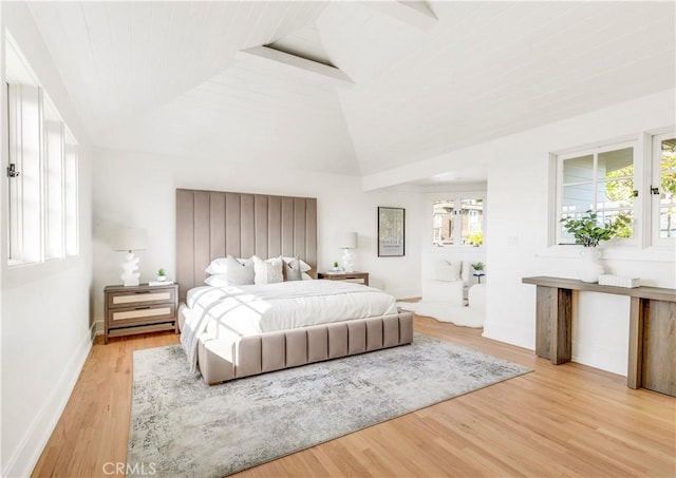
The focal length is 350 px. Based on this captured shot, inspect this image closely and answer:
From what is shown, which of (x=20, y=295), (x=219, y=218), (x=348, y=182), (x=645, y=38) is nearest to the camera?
(x=20, y=295)

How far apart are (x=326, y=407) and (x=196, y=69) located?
3.09m

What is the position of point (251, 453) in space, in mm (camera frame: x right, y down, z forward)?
(-476, 1185, 1920)

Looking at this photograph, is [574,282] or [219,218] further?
[219,218]

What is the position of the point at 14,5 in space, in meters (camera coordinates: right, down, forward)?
(-1.55, -1.11, 1.66)

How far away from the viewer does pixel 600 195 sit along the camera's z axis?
3.38 m

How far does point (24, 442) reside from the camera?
1.72 m

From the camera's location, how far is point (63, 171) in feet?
9.18

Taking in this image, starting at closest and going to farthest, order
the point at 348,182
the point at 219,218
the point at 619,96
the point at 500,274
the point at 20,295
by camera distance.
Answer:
the point at 20,295 → the point at 619,96 → the point at 500,274 → the point at 219,218 → the point at 348,182

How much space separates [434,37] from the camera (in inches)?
120

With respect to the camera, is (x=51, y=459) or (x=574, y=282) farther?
(x=574, y=282)

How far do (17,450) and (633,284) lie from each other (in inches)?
164

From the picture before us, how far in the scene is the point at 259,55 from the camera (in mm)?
3387

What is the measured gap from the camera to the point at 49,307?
2.24 metres

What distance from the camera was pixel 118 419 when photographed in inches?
90.0

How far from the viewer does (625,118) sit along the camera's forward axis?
9.93 ft

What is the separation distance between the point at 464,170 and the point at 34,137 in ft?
14.0

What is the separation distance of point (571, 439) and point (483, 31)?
298cm

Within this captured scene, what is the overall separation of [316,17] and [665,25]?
262cm

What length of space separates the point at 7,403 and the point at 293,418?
1.46 metres

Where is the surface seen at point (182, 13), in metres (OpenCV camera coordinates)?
(-0.98, -1.42, 2.19)

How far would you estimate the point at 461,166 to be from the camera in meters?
4.53

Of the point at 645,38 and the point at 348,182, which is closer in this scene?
the point at 645,38
